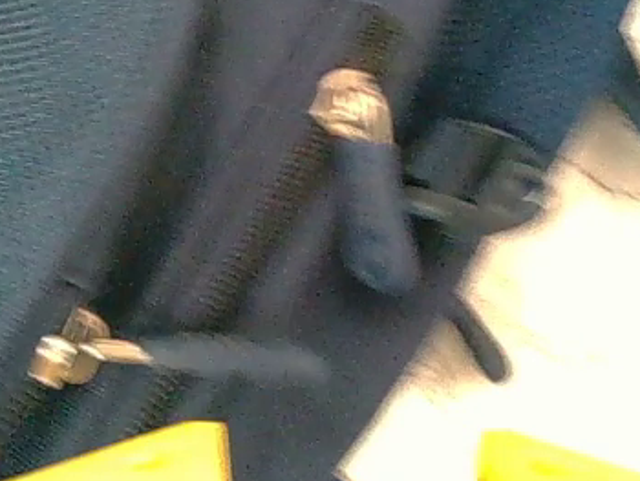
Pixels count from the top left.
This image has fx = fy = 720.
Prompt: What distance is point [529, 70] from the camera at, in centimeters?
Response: The depth is 15.1 cm.

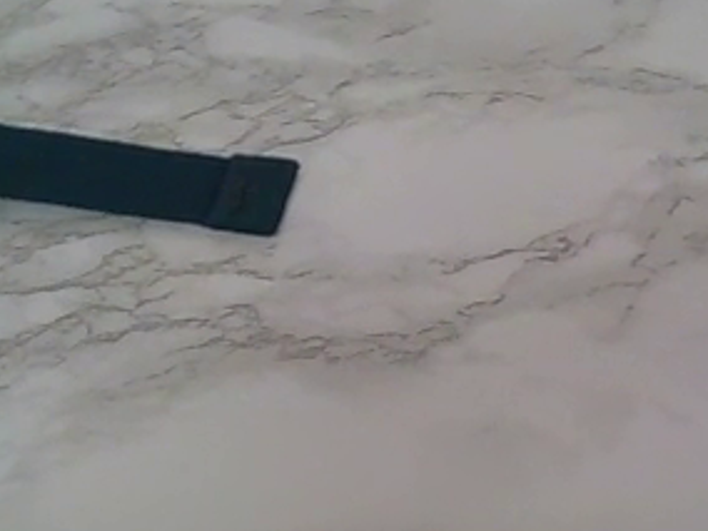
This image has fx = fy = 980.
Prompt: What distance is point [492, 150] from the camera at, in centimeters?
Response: The depth is 24.4 cm.

